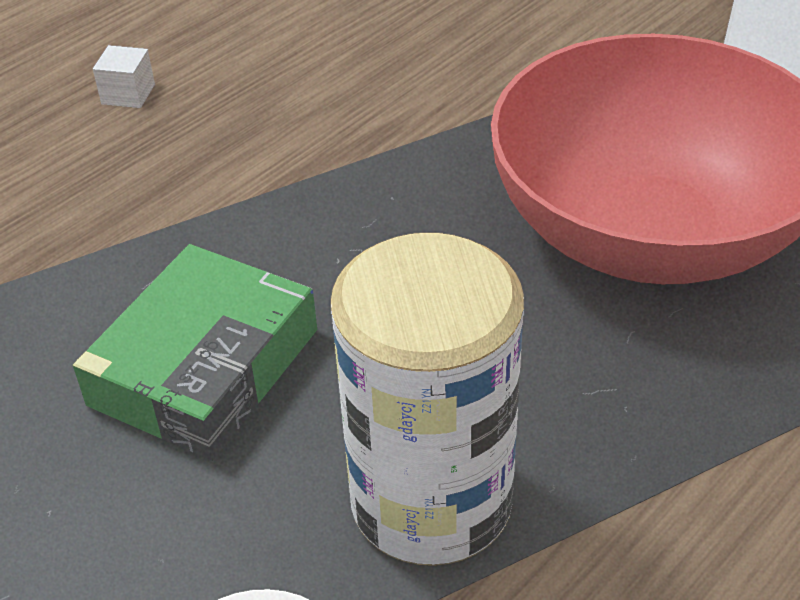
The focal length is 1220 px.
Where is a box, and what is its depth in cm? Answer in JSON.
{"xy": [197, 350], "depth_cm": 52.5}
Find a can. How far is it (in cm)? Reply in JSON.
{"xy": [429, 393], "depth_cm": 40.1}
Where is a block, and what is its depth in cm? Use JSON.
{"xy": [124, 76], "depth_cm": 68.9}
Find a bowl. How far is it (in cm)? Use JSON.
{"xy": [654, 155], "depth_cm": 64.5}
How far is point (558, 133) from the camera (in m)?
0.637
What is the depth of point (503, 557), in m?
0.479
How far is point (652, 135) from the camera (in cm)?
64.7
